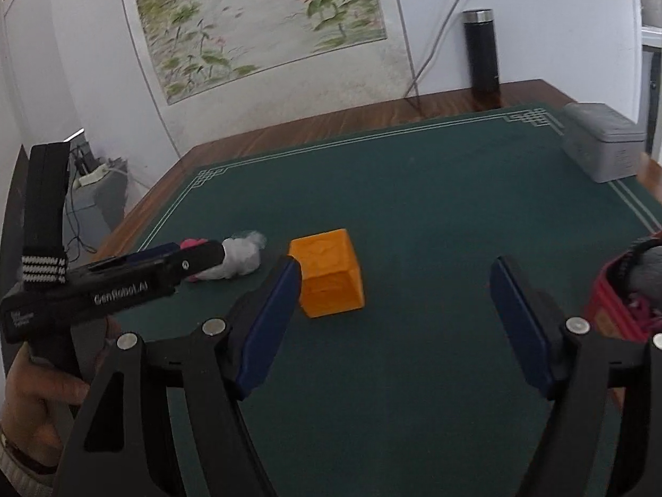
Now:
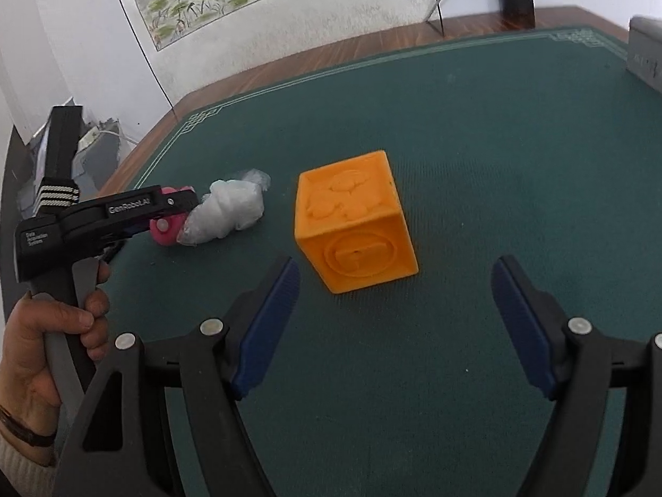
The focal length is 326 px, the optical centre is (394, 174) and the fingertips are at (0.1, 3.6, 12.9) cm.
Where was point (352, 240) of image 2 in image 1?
[320, 283]
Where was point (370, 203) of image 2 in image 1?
[333, 262]
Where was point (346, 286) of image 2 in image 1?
[318, 312]
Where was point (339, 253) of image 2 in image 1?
[313, 291]
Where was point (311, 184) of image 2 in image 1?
[298, 248]
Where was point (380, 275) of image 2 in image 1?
[340, 306]
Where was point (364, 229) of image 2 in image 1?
[329, 277]
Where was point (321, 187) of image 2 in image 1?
[304, 250]
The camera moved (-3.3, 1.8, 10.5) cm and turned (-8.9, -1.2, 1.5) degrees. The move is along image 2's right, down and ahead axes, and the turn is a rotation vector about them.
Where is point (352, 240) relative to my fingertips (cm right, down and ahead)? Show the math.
Same point in image 1: (320, 283)
Lens distortion: too large to triangulate
Depth by eye: about 15.9 cm
Right of the camera = (x - centre x) * depth / focal length = (352 - 394) * 15.9 / 326 = -2.0 cm
Down from the camera = (y - centre y) * depth / focal length = (240 - 174) * 15.9 / 326 = 3.2 cm
Offset = (right, down, depth) - fingertips = (-2.0, 3.2, 15.9) - (0.1, 3.6, 12.9) = (-2.1, -0.4, 3.0) cm
Is that point where the fingertips would close? no
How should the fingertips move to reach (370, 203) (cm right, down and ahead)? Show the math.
Same point in image 1: (333, 262)
Lens distortion: too large to triangulate
Depth by eye: about 16.0 cm
Right of the camera = (x - centre x) * depth / focal length = (370 - 394) * 16.0 / 326 = -1.2 cm
Down from the camera = (y - centre y) * depth / focal length = (203 - 174) * 16.0 / 326 = 1.4 cm
Offset = (right, down, depth) - fingertips = (-1.2, 1.4, 16.0) - (0.1, 3.6, 12.9) = (-1.3, -2.2, 3.1) cm
Is that point where the fingertips would close? no
